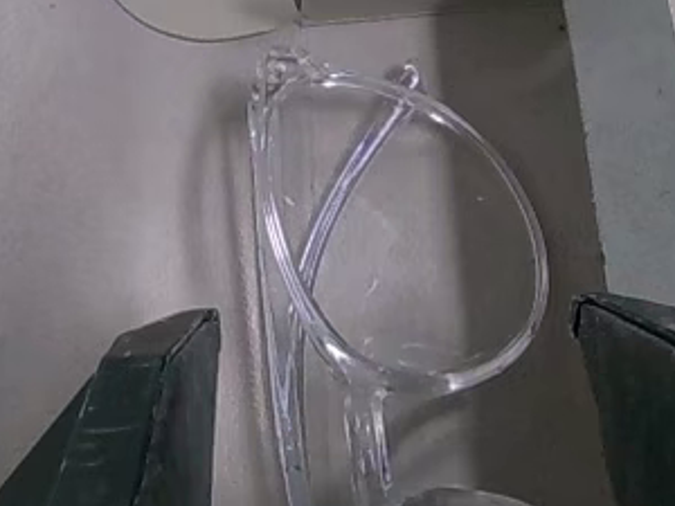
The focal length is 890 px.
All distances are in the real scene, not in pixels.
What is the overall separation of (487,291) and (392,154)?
0.028 meters

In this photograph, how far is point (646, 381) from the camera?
87 mm

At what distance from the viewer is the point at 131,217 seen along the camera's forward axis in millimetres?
141

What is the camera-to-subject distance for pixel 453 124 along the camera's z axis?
0.146 metres

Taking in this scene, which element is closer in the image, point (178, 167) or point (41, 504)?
point (41, 504)

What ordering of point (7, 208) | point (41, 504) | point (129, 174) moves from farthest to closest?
1. point (129, 174)
2. point (7, 208)
3. point (41, 504)

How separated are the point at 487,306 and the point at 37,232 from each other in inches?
2.62

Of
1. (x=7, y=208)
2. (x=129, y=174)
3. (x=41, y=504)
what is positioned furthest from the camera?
(x=129, y=174)

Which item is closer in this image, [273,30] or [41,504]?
[41,504]

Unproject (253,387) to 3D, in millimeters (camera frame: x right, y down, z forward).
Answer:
(-13, 20, 133)

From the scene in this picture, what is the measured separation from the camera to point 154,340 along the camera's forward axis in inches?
3.90

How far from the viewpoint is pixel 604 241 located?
0.113 metres

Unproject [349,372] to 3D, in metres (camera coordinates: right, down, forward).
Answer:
(0.002, 0.018, 0.132)

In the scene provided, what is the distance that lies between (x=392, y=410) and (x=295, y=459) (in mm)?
16

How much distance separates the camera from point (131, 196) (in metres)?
0.142

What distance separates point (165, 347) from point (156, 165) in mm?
59

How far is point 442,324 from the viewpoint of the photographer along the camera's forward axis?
0.444ft

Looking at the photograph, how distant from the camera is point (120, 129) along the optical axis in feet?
0.469

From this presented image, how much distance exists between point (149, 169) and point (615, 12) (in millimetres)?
76

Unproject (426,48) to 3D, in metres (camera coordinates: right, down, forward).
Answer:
(0.015, -0.035, 0.152)

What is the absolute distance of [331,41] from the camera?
0.509 ft

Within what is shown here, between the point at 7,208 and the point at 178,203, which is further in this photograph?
the point at 178,203
